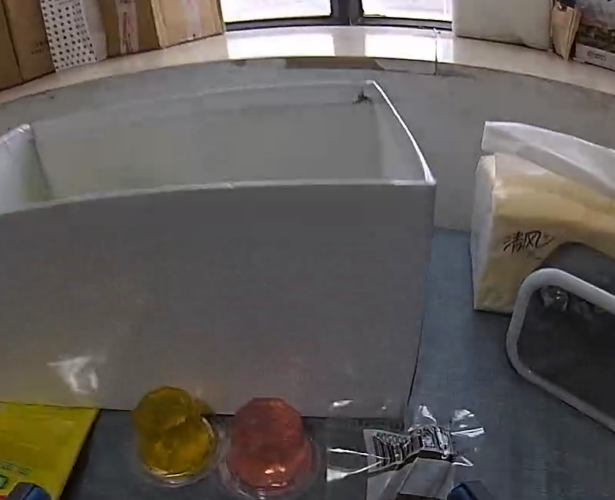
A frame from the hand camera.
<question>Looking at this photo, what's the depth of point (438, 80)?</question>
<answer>40 cm.</answer>
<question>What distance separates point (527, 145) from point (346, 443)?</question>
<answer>19 cm.</answer>
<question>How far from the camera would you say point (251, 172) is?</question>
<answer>37 cm.</answer>
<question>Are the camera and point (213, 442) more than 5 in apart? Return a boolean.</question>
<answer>True</answer>
